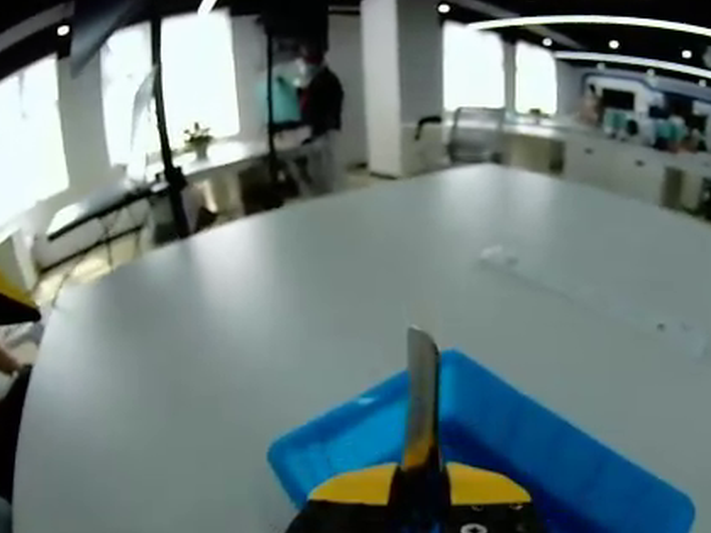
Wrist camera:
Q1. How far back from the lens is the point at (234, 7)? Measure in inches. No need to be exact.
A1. ~122 in.

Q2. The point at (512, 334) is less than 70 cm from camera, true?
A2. Yes.

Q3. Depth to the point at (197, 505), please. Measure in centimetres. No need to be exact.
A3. ~17 cm.

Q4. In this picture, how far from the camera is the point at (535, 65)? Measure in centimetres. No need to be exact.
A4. ~427 cm.

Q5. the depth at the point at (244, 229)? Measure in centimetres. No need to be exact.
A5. ~64 cm.

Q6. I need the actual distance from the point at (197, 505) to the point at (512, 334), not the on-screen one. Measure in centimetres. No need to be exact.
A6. ~28 cm.

